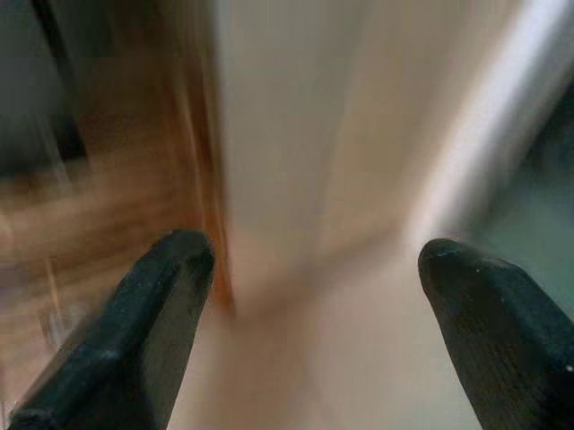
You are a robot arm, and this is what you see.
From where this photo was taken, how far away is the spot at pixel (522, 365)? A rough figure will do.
6 cm

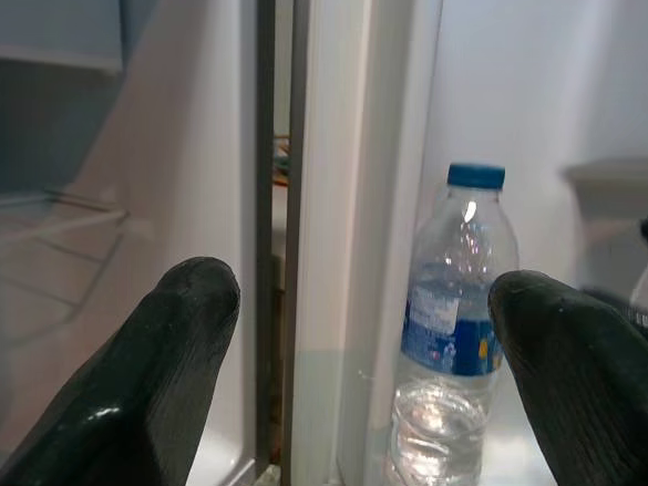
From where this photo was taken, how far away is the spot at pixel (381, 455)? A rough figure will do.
28 cm

